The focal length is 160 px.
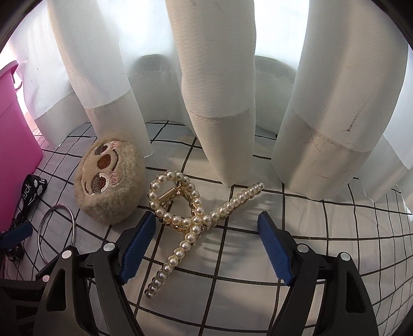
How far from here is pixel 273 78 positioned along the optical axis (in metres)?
0.138

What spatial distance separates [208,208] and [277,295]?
0.291 feet

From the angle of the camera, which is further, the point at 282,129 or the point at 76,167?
the point at 76,167

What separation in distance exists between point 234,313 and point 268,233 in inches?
2.44

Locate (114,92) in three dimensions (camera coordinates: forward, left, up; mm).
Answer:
(101, 71, 60)

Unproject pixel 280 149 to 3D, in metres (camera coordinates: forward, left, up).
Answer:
(0.130, -0.064, 0.016)

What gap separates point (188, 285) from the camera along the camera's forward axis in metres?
0.089

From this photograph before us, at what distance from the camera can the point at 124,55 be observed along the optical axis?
0.138 meters

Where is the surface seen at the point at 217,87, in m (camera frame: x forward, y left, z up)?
(0.075, -0.005, 0.041)

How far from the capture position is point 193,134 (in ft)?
0.599

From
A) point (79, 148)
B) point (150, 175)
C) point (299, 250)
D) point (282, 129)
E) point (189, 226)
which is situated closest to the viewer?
point (299, 250)

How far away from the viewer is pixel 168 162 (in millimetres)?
155

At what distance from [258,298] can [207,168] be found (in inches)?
4.70

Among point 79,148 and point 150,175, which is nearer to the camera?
point 150,175

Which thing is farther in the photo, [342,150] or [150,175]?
[150,175]

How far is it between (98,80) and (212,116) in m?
0.092

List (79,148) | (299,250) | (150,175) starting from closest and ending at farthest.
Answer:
(299,250), (150,175), (79,148)

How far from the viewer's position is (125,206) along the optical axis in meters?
0.101

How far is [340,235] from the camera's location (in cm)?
10.2

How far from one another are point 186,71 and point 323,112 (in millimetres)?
80

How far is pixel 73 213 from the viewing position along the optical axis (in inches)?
4.67

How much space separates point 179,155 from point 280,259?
128 mm

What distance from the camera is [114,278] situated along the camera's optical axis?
4.9cm
